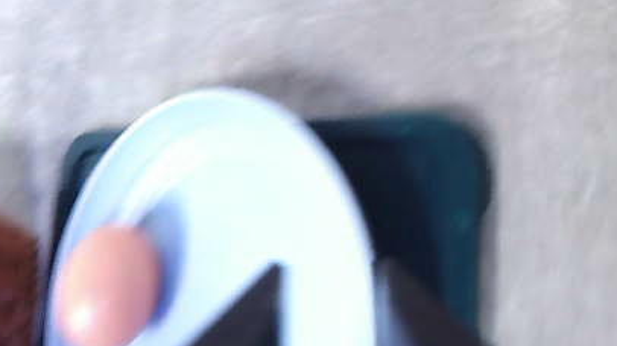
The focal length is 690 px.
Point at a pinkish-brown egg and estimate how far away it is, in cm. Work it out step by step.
Location: (108, 292)
Endpoints: (58, 289), (158, 289)
Size in the image = 158 − 58 = 100 px
Real size ≈ 4.5 cm
Distance from the camera = focal length × real size / size in the image = 690 × 4.5 / 100 = 31.1 cm
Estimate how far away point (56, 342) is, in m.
0.342
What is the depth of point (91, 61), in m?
0.420
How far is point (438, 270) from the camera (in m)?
0.246
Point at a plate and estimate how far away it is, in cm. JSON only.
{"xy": [219, 172], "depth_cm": 31.8}
